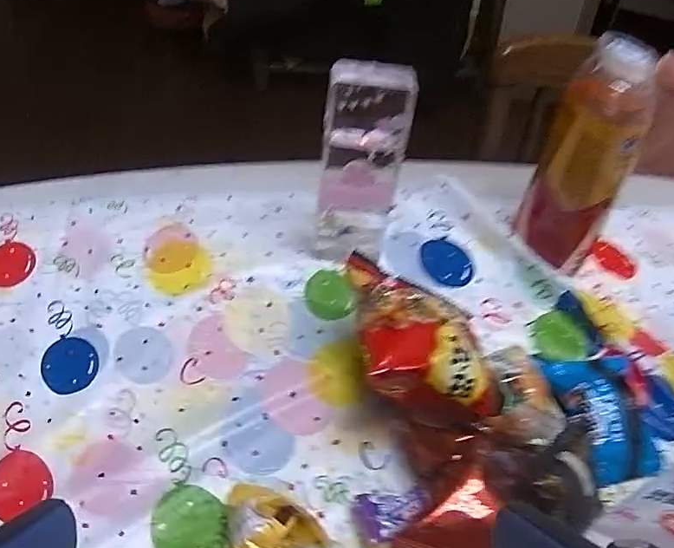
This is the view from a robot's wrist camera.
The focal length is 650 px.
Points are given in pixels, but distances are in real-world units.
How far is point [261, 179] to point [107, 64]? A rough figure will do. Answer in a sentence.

The vector from point [261, 179] to point [107, 64] has a length of 185 centimeters.

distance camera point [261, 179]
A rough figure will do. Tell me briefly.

Point [261, 179] sits 53 centimeters from the camera.

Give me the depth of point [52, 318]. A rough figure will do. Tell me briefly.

Looking through the camera, point [52, 318] is about 40 centimeters away.

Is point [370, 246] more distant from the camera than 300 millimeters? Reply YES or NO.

YES

